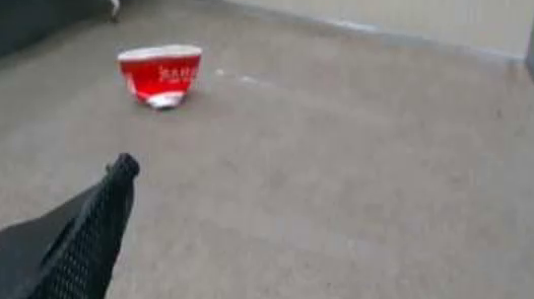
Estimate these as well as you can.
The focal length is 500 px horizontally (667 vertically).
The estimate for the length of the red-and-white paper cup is 134 millimeters.
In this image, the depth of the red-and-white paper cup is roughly 954 millimeters.
